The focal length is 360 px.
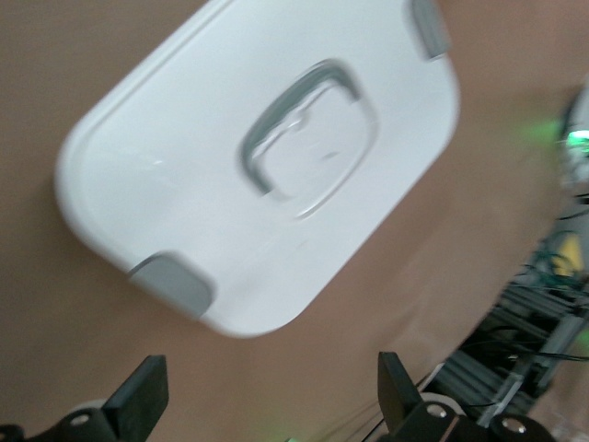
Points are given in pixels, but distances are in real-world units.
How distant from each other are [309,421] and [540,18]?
2.650 feet

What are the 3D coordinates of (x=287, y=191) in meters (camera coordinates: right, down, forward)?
(-0.008, -0.028, 0.296)

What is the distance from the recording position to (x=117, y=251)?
24.5 centimetres

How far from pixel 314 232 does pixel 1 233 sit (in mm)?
293

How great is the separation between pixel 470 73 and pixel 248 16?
1.518ft

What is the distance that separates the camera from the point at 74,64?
32.2 centimetres

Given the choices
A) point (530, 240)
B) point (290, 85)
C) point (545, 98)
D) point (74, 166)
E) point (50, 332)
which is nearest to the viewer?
point (74, 166)

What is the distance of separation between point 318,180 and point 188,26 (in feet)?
0.496

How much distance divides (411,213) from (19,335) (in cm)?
55.2

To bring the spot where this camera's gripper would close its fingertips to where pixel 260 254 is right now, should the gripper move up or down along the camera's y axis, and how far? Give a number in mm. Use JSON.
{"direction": "up", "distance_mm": 38}

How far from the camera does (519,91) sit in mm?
643

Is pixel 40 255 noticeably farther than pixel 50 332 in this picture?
No

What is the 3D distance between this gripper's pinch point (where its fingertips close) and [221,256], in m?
0.133

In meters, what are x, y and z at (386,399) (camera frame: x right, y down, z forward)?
(0.034, 0.066, 0.135)

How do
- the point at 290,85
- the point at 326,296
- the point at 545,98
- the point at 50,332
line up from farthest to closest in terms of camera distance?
the point at 545,98, the point at 326,296, the point at 50,332, the point at 290,85

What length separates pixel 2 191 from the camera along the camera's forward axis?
32.3cm

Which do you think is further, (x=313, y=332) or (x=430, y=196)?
(x=430, y=196)

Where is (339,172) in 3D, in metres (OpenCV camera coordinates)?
(0.037, -0.047, 0.321)

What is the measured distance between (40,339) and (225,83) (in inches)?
13.26

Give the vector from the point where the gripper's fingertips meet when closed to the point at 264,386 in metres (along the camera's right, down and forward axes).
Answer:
(-0.041, 0.189, 0.390)

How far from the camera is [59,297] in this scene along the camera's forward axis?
14.65 inches

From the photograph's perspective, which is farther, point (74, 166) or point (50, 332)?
point (50, 332)

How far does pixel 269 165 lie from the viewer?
0.923ft

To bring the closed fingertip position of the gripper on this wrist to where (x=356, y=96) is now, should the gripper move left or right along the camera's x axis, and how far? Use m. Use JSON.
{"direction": "right", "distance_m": 0.062}

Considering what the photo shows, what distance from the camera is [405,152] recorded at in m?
0.366

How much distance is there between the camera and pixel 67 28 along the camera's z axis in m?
0.312

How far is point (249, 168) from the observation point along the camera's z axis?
10.78 inches
